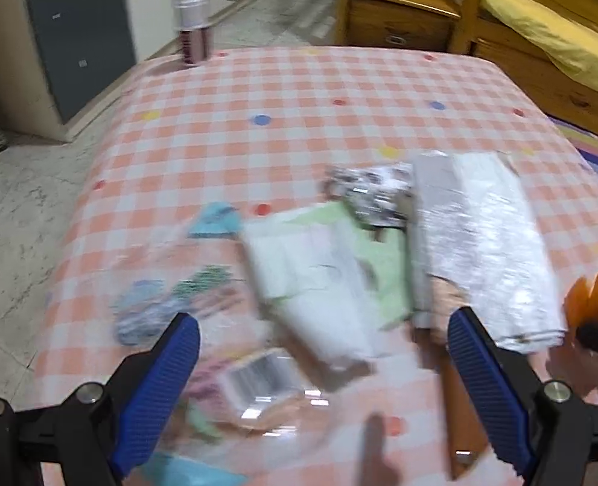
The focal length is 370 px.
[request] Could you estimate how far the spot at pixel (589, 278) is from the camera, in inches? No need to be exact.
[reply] I'd say 8 in.
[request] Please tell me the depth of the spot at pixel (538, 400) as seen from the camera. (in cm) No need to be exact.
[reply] About 7 cm from the camera.
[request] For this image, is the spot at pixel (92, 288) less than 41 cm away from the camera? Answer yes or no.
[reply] yes
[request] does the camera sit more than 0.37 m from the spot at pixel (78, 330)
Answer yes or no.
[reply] no
